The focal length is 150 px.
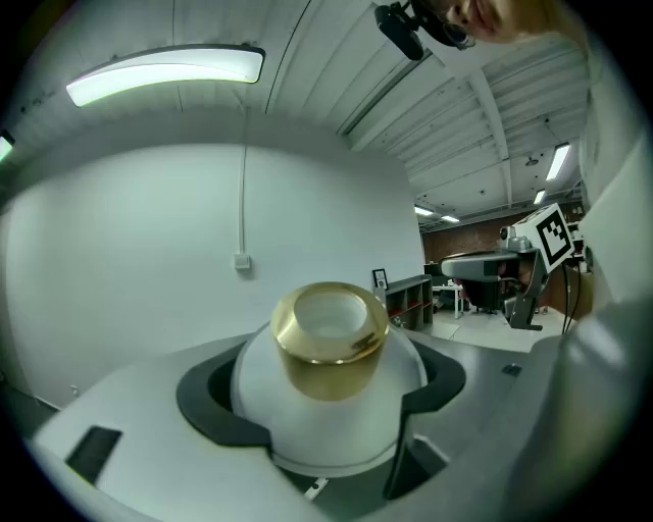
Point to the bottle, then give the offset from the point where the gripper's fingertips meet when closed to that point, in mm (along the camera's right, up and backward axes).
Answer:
(332, 395), offset (-5, -22, 40)

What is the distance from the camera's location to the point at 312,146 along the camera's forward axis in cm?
112.7

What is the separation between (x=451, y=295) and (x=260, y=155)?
186.01 inches

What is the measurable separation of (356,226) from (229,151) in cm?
111.6

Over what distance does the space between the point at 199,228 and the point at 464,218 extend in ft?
22.493

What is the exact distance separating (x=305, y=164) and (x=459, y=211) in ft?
18.188

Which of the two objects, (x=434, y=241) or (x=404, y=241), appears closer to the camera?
(x=404, y=241)

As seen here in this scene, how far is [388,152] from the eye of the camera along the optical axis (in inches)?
64.11

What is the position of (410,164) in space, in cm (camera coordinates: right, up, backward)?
(122.4, 139.4, -186.8)

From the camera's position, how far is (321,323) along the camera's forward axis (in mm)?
82

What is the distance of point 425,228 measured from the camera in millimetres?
5029

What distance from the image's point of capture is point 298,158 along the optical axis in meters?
1.055

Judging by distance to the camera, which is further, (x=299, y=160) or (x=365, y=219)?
(x=365, y=219)

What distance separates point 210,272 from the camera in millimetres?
746

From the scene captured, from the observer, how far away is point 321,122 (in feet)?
3.803

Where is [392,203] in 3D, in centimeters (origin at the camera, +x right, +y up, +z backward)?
(71.3, 61.8, -154.1)

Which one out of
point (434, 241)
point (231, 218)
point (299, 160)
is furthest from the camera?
point (434, 241)

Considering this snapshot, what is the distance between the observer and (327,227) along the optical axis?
1125mm
